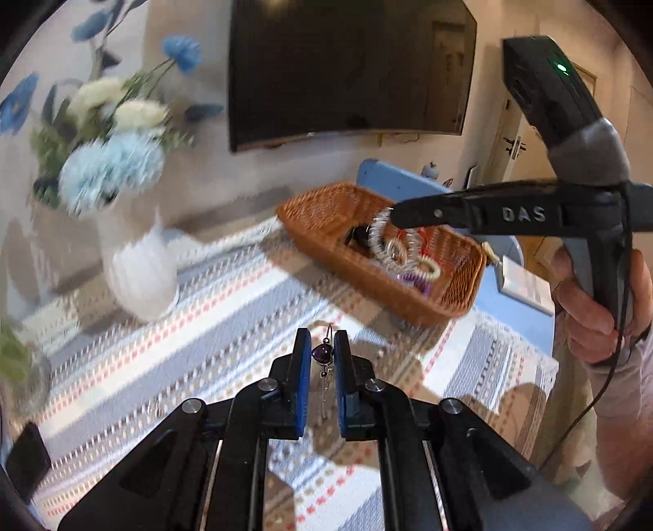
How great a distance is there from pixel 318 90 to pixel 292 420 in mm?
380

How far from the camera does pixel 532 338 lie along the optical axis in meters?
0.295

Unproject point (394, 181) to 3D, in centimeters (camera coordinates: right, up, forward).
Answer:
(15.8, 20.4, 52.9)

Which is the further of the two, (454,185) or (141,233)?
(454,185)

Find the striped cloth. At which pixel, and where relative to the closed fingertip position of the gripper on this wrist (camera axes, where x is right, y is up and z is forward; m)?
[229,327], offset (-0.115, -0.032, 0.151)

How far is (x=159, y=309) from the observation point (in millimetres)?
262

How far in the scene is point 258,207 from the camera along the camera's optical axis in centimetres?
44.1

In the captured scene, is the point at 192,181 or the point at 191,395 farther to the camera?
the point at 192,181

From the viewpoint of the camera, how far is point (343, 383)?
8.2cm

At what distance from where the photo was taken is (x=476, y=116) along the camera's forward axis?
1.223 m

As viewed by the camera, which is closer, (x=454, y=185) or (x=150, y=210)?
(x=150, y=210)

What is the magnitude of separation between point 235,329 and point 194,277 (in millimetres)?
115

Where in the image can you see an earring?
(321,352)

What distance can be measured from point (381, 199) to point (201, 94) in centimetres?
34.1

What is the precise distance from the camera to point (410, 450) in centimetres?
4.9

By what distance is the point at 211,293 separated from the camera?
1.034 ft

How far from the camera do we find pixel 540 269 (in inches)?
69.32

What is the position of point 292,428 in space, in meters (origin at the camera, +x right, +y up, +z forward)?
(-0.010, -0.048, 0.066)

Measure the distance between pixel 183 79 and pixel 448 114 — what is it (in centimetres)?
77.9
